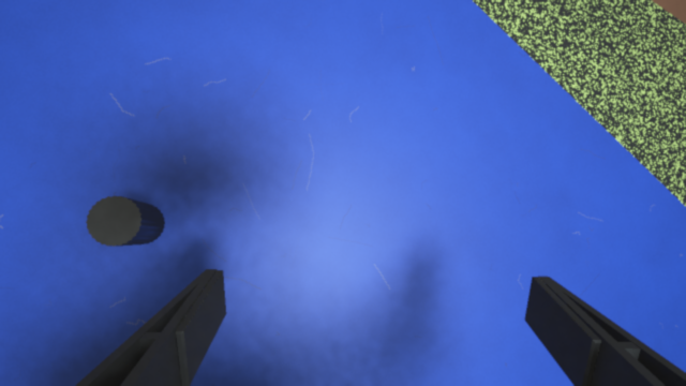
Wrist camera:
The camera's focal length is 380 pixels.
so is the cap left of the tool tip or what yes
From the gripper's perspective, how far above or below its aim is the cap in inches? up by 0.5
What's the left-right separation from the fingertips to the point at (x=104, y=290) in inches? left by 4.1
From the tips of the fingers, how far is it to the point at (x=41, y=186) in inches? 5.5
How much left-right adjustment before the fingers are lined up with the point at (x=157, y=39) in inches? left by 3.6
In the wrist camera, up or down from the end effector centerline, how far is the point at (x=157, y=39) in inches? up by 2.9
